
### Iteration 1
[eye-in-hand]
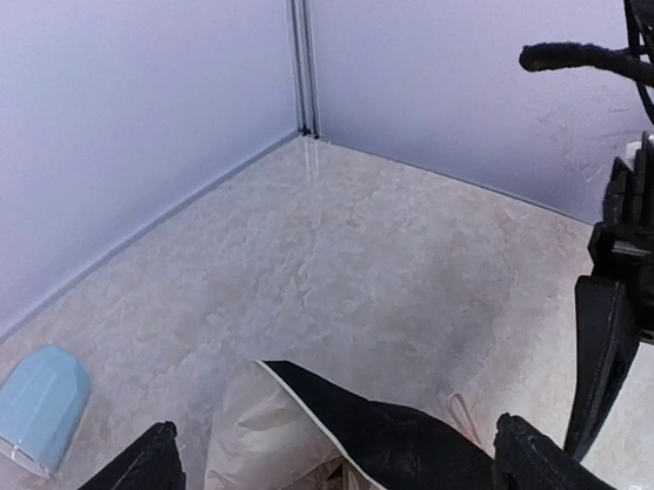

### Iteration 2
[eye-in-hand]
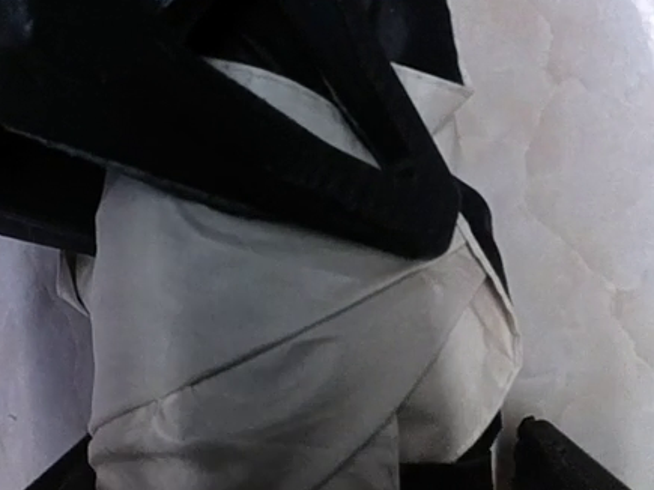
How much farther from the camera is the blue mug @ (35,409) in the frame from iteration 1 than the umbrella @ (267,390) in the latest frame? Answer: 18.8 cm.
